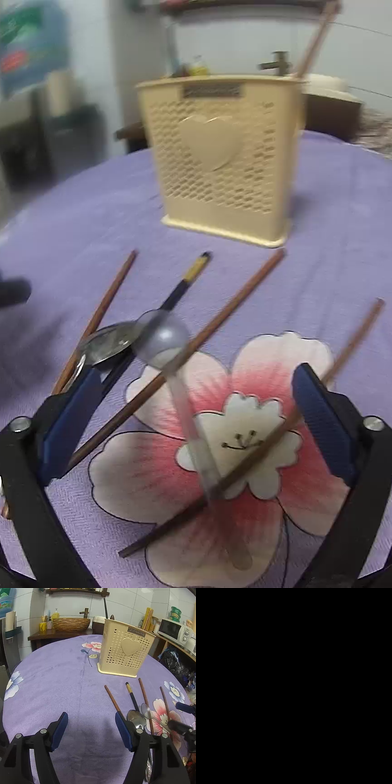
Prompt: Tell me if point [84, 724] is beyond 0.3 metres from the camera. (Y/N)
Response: N.

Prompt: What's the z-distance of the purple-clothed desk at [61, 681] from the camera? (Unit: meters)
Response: 0.209

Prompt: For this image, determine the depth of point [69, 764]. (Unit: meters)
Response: 0.090

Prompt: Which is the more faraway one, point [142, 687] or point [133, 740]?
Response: point [142, 687]

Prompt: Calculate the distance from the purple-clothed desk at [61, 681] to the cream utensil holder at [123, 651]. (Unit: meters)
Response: 0.174

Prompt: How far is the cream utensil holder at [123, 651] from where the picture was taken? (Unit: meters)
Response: 0.226

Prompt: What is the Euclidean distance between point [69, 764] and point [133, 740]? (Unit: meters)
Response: 0.099

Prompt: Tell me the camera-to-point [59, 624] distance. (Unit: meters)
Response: 0.628

